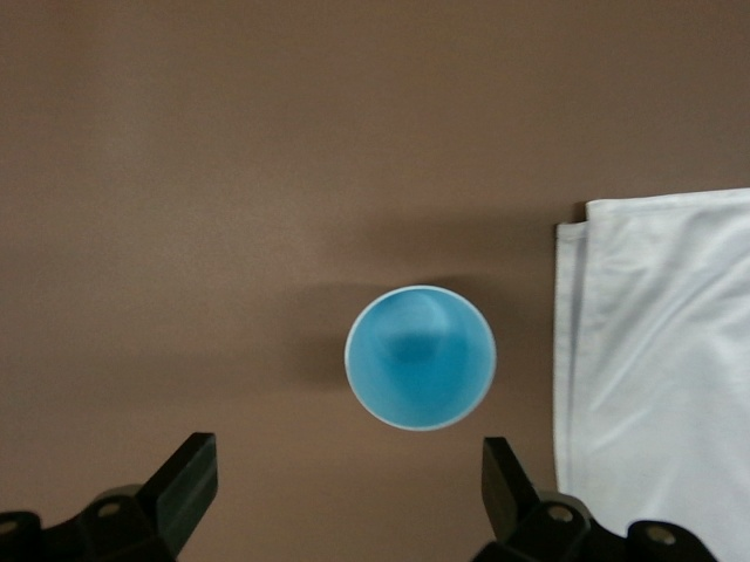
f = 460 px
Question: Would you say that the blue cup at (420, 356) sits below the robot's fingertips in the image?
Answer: no

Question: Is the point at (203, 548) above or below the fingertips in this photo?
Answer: below

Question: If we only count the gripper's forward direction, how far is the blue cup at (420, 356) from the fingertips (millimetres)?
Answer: 152 millimetres

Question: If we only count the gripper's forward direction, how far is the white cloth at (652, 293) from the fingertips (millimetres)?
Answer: 148 millimetres

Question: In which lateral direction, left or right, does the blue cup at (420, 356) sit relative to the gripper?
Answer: right

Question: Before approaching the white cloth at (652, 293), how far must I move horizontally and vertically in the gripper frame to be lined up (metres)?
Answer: right 0.197 metres, up 0.044 metres

